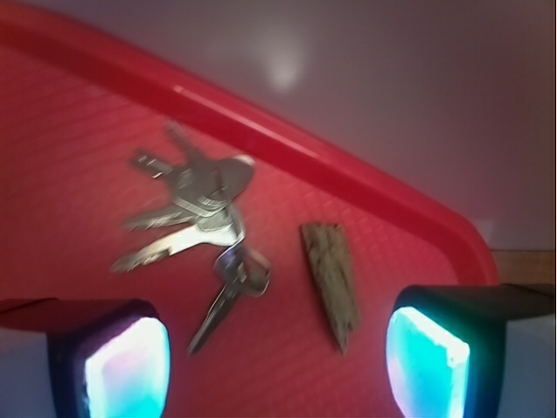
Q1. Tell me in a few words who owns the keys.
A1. Can't tell from the photo.

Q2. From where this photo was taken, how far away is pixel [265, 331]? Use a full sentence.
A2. From the look of it, pixel [265, 331] is 14.9 cm from the camera.

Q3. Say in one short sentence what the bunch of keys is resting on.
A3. The keys are resting on a red tray-like surface with a raised rim.

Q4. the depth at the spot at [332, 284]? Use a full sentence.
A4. The distance between the lens and the spot at [332, 284] is 14.7 cm.

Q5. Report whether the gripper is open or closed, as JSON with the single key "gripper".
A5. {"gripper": "open"}

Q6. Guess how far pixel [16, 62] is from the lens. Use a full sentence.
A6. In this image, the depth of pixel [16, 62] is roughly 13.3 cm.

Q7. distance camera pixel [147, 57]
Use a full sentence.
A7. Pixel [147, 57] has a depth from the camera of 13.8 cm.

